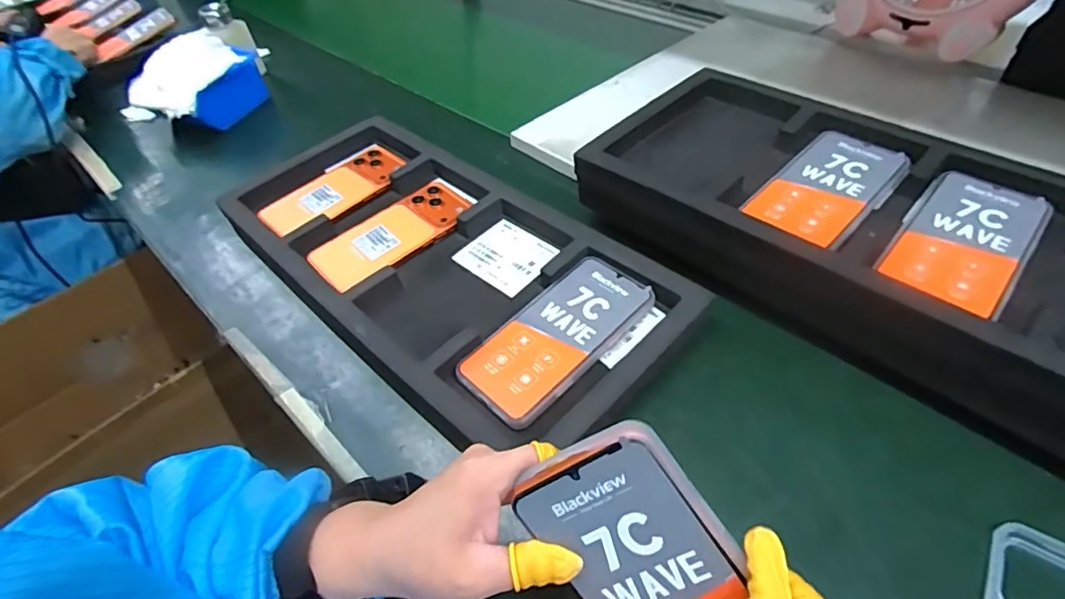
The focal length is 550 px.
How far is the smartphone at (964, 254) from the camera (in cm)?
41.1
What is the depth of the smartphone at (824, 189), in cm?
46.4
